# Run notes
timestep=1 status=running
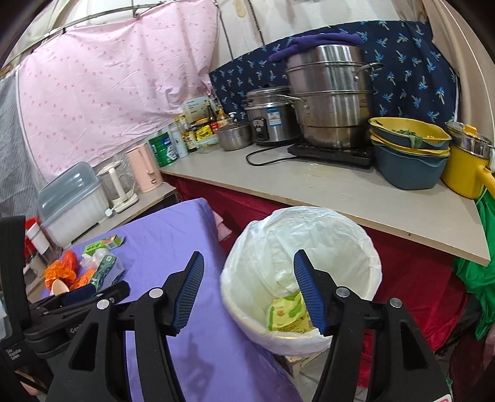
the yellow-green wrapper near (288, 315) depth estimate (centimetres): 37.8
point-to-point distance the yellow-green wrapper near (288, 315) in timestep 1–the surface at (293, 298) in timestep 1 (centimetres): 5.4
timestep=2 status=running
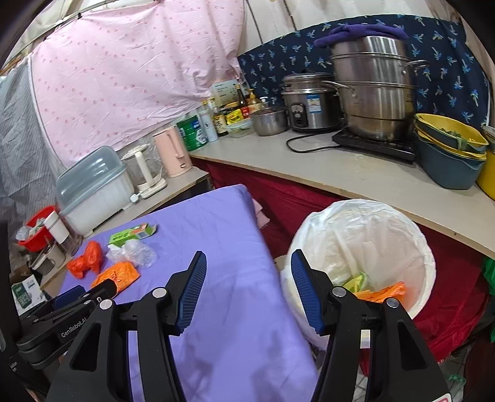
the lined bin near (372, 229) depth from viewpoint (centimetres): 33.0
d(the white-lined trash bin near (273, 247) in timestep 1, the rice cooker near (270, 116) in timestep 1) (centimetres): 55.9
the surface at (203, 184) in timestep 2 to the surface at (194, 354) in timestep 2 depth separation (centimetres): 62.1
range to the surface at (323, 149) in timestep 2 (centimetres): 57.8
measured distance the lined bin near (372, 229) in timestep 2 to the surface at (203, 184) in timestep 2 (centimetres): 69.2
